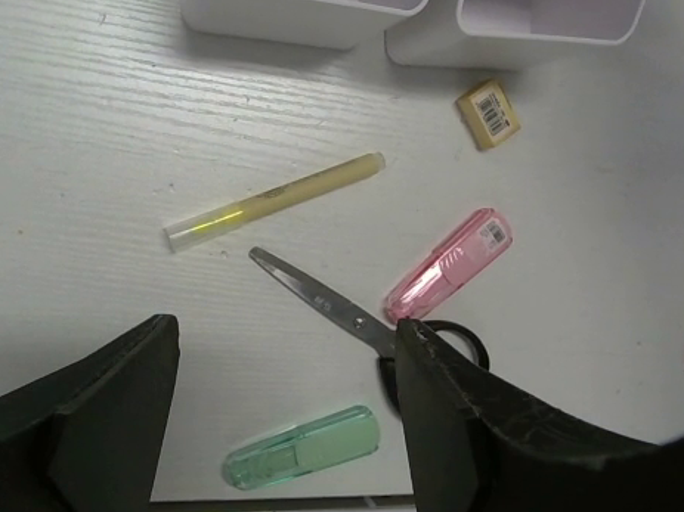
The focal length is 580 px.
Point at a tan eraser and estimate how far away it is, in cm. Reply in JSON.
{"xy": [491, 112], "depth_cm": 31.9}
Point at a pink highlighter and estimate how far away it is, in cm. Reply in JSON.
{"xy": [449, 264], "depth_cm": 32.5}
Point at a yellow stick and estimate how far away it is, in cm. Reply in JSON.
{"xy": [274, 201], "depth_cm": 29.7}
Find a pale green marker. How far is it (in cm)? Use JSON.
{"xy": [302, 446], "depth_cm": 31.3}
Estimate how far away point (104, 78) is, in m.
0.270
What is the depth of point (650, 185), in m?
0.372
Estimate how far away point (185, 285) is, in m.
0.293
